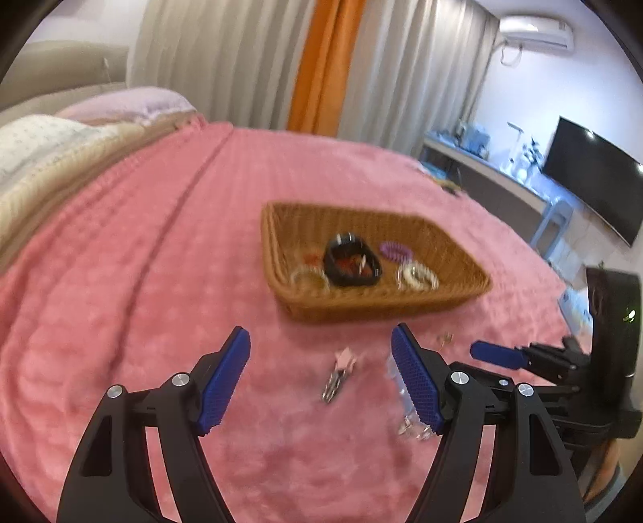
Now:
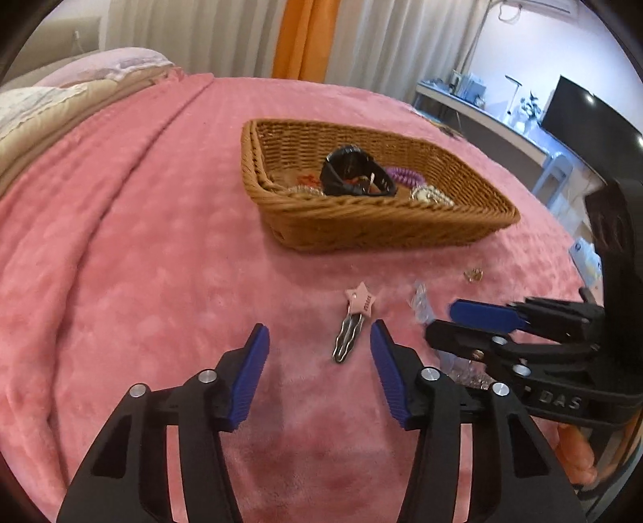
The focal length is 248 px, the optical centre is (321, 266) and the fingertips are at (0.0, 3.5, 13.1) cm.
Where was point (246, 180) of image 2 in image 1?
[265, 269]
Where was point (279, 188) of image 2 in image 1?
[288, 285]
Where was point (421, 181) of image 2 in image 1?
[409, 257]
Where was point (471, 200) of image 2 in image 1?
[451, 272]
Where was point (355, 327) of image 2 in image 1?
[339, 379]
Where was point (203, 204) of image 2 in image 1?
[229, 275]
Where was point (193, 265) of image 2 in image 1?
[223, 326]
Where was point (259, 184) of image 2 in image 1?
[274, 275]
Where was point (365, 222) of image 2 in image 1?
[351, 306]
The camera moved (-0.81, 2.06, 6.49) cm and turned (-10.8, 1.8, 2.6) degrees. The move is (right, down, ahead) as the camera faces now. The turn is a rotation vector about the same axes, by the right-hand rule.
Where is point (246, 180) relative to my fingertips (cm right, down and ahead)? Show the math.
Match in image 1: (265, 269)
Lens distortion: too large to triangulate
Depth by eye ≈ 13.5 cm
Right of the camera ≈ -4.4 cm
Down from the camera ≈ -5.0 cm
Offset = (right, down, depth) − fingertips = (-4.4, -5.0, 13.5) − (0.0, 3.5, 13.1) = (-4.4, -8.5, 0.4) cm
Between the fingers? no
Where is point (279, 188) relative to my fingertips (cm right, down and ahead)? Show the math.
Match in image 1: (288, 285)
Lens distortion: too large to triangulate
Depth by eye ≈ 13.1 cm
Right of the camera ≈ -2.3 cm
Down from the camera ≈ -4.3 cm
Offset = (right, down, depth) − fingertips = (-2.3, -4.3, 13.1) − (0.0, 3.5, 13.1) = (-2.3, -7.8, 0.0) cm
Between the fingers? no
